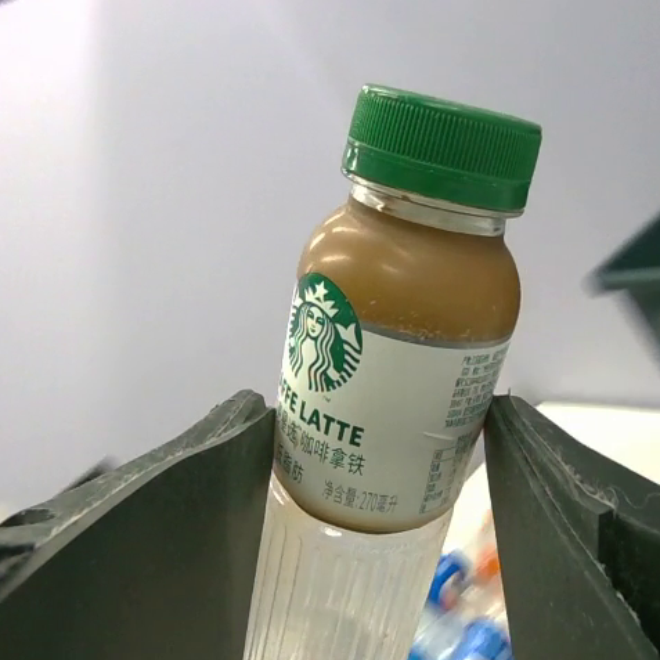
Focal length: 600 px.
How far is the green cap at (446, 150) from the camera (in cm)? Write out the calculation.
Actual size ≈ 3.4 cm
Edge pixels: (349, 128), (533, 171)
Size in pixels = √((533 − 349)² + (171 − 128)²) = 189 px
Depth = focal length × actual size ÷ size in pixels = 600 × 3.4 ÷ 189 = 10.8 cm
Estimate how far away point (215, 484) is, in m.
0.099
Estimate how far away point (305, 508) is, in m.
0.122
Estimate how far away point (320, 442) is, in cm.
11.7
